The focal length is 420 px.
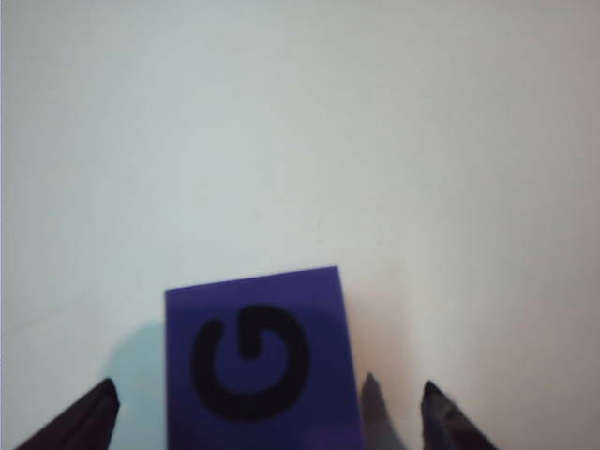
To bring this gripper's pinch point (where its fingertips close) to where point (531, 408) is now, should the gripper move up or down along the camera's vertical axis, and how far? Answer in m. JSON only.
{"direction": "down", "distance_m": 0.027}

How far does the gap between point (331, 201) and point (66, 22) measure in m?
0.16

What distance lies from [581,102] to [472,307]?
10.6cm

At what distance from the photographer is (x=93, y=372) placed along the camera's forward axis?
0.16 m

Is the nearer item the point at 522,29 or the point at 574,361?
the point at 574,361

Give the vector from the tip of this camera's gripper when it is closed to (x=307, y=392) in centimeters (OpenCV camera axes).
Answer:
(0.9, 0.5, 1.6)

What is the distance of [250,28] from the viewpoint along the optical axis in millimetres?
208

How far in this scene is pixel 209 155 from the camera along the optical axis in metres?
0.19

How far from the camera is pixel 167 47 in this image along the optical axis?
8.13 inches

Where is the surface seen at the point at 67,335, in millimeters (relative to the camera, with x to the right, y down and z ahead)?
(-94, 43, 168)

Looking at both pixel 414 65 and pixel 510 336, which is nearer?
pixel 510 336

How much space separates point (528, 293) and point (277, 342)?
0.11 meters

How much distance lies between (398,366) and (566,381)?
0.198 ft

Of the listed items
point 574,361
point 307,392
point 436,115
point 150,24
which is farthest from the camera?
point 150,24

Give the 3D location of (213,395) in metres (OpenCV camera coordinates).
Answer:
(-0.025, 0.044, 0.111)

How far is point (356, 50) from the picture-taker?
202mm

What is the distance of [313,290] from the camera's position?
0.388 feet

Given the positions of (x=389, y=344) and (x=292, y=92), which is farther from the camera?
(x=292, y=92)

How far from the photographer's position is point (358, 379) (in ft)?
0.52

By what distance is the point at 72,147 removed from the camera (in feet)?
0.63

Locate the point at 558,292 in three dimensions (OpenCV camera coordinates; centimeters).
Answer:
(9.6, 2.6, 16.5)

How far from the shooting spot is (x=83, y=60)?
206 millimetres

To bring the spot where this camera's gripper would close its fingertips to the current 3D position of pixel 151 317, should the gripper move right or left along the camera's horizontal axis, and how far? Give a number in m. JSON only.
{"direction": "left", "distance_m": 0.052}

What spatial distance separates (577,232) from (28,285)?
22.3 centimetres

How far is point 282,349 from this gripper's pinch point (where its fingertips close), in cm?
2.0

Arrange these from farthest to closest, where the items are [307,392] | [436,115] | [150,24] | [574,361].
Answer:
[150,24] → [436,115] → [574,361] → [307,392]

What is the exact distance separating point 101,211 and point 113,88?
0.06 metres
